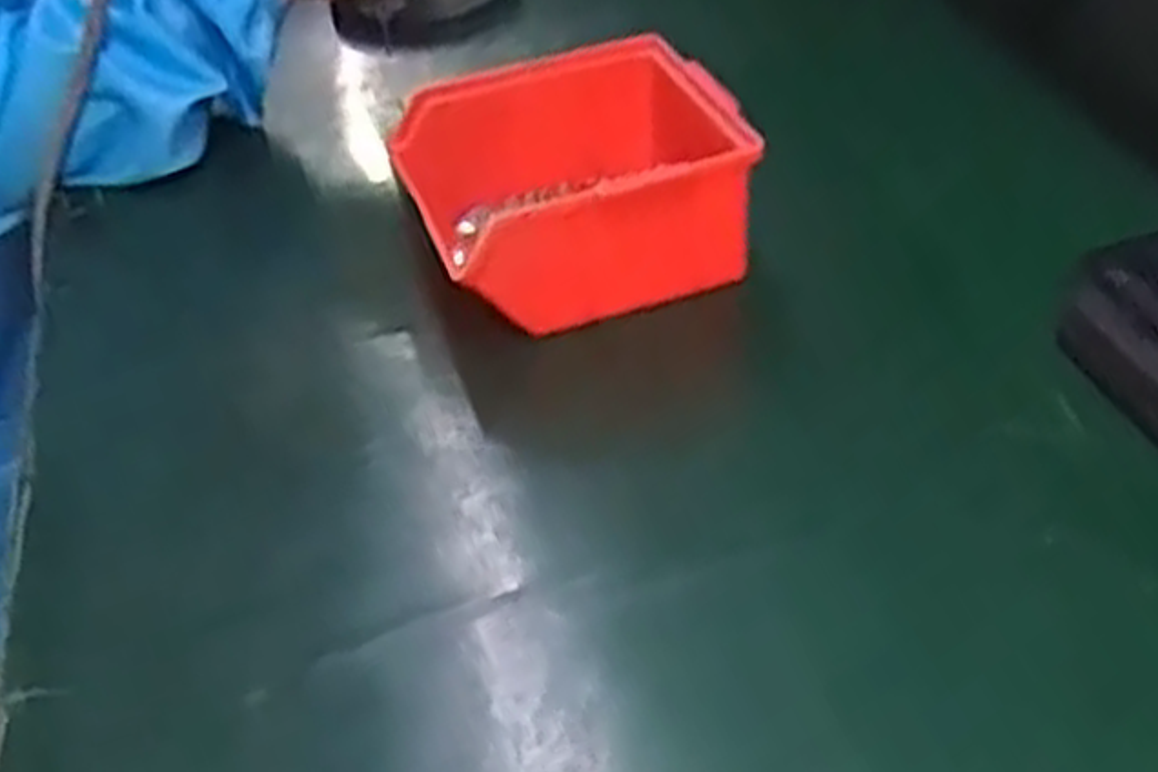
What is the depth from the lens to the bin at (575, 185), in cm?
59.4
